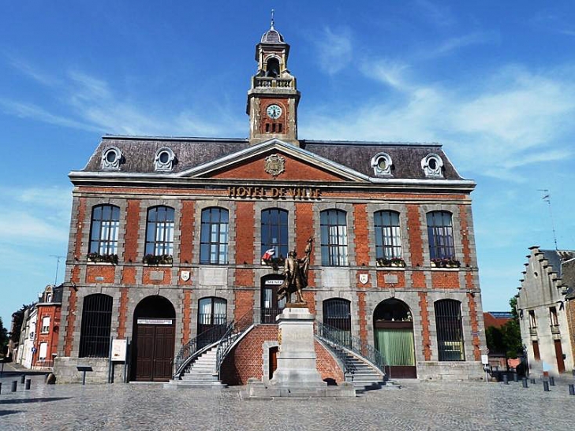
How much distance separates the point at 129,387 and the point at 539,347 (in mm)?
26650

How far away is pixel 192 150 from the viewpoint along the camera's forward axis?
3271cm

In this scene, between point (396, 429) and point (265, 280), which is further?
point (265, 280)

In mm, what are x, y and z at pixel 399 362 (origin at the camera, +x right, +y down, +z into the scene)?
(6194, 8156, 29505)

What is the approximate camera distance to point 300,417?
44.1 feet

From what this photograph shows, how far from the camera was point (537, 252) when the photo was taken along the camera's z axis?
36.5 metres

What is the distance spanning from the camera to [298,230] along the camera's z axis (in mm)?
30625

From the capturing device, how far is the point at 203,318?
29.0 metres

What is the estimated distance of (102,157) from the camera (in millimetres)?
31008

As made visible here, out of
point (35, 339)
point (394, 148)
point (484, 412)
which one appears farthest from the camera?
point (35, 339)

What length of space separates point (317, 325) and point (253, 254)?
17.5ft

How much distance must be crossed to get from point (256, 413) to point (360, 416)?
8.98 feet

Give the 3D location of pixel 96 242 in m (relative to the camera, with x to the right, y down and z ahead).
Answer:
(-10.62, 1.49, 29.66)

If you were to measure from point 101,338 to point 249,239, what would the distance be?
947 cm

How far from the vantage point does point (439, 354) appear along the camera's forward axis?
29569mm

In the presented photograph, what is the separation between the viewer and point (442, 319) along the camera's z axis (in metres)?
30.1

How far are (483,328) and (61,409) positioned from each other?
22786mm

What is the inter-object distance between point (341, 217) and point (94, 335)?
49.5 ft

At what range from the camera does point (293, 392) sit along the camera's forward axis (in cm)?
1794

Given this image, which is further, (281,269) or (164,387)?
(281,269)

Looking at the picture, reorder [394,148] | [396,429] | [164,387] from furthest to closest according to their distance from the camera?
[394,148]
[164,387]
[396,429]

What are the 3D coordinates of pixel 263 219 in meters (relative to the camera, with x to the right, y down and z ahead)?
(-1.41, 0.23, 30.80)

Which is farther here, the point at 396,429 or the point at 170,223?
the point at 170,223
